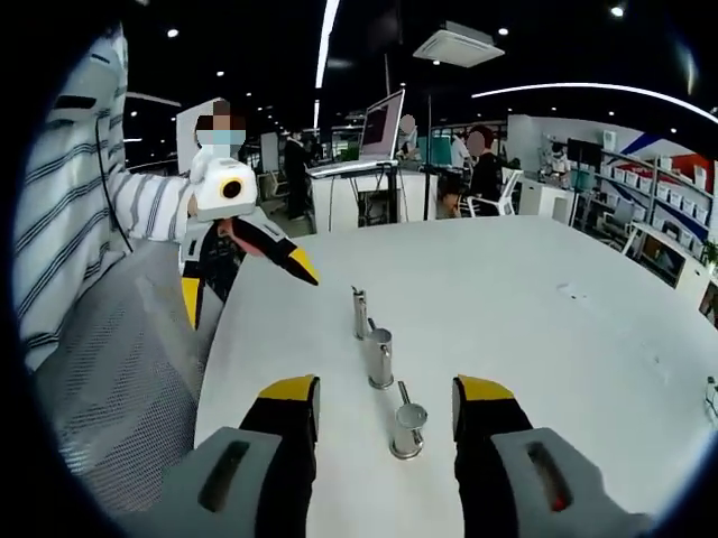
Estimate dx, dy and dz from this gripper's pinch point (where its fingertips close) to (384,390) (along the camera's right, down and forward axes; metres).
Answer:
(0.007, 0.053, 0.088)

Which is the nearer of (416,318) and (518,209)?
(416,318)

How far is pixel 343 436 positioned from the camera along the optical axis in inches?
6.64

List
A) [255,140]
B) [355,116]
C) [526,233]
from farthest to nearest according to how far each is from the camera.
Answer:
1. [355,116]
2. [255,140]
3. [526,233]

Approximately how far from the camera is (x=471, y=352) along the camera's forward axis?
0.250 metres

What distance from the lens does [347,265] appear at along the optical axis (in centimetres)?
45.5

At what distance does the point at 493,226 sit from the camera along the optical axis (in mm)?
677

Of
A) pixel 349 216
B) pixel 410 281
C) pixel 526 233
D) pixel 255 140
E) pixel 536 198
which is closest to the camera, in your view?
pixel 410 281

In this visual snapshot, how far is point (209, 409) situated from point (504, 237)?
28.71 inches

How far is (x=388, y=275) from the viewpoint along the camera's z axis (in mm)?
416

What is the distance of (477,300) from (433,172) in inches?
68.52

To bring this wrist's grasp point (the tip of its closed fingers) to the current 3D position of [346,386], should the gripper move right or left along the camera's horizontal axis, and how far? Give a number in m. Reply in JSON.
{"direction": "left", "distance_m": 0.031}

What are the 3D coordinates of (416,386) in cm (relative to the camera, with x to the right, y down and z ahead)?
(4.4, 11.3, 21.7)

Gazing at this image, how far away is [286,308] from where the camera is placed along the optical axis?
1.099 feet

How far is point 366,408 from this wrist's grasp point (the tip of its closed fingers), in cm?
9.5

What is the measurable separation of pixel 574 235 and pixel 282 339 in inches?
38.58

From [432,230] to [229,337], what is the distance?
0.546 meters

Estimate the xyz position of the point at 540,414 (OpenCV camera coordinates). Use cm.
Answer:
(16.6, 13.9, 16.1)

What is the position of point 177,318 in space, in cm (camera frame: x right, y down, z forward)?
(-27.7, 6.4, 24.9)

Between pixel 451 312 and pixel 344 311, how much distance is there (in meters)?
0.150

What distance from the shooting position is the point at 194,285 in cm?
17.7

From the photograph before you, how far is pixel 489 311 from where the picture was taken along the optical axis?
12.41 inches

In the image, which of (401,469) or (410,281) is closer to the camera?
(401,469)

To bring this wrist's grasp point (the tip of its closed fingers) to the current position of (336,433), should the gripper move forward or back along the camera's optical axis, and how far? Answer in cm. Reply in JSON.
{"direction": "forward", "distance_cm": 4.6}

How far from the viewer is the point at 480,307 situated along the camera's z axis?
0.323 metres

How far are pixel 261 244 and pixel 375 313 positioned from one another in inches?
6.90

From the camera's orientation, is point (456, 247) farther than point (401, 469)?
Yes
